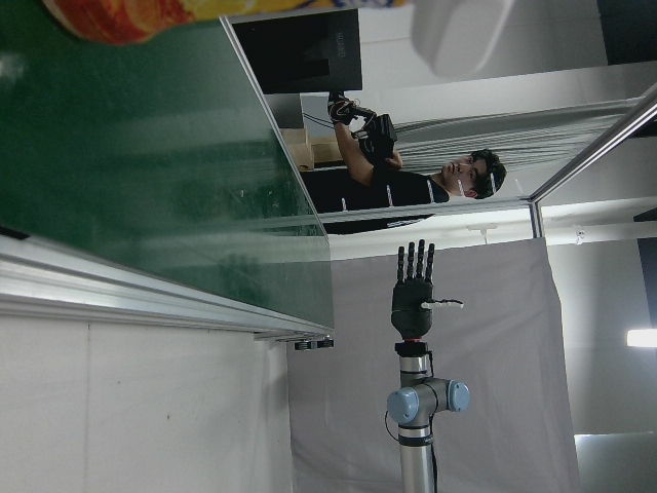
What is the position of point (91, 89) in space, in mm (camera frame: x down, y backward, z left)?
(-68, -207, 104)

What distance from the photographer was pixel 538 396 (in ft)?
5.175

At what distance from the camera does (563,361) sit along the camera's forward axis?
1591mm

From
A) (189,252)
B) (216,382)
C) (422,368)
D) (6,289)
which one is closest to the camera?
(6,289)

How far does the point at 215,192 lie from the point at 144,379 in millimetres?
393

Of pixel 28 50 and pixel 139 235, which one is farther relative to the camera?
pixel 139 235

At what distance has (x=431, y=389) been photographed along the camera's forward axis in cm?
118.7

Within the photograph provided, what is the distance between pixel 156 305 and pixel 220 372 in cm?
73.6

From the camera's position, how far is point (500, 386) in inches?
62.90

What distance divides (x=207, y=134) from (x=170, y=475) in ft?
1.862

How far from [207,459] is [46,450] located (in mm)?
451

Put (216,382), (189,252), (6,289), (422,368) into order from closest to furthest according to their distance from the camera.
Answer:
(6,289) → (189,252) → (216,382) → (422,368)

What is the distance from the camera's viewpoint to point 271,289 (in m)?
0.587

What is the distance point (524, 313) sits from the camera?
1634mm

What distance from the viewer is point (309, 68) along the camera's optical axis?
126.4 cm

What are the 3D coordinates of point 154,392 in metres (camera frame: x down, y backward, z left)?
(0.210, -0.678, 0.252)

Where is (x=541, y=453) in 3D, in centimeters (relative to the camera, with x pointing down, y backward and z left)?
(67.6, -154.2, -69.0)

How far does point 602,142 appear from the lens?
1.189 meters

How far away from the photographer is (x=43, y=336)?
46.1 centimetres

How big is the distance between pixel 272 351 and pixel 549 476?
984 millimetres

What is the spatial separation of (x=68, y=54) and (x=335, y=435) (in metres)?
1.603

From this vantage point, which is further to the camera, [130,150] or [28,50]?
[130,150]

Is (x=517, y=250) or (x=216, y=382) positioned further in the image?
(x=517, y=250)
